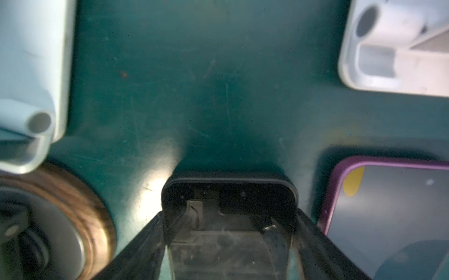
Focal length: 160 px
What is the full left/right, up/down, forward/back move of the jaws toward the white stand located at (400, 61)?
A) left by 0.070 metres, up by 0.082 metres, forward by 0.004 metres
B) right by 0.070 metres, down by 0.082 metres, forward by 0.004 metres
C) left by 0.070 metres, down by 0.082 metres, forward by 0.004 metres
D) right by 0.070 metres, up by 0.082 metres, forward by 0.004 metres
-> D
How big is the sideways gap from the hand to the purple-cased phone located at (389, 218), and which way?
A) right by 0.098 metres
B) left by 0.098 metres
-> A
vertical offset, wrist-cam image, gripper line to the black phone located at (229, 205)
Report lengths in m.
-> up by 0.016 metres
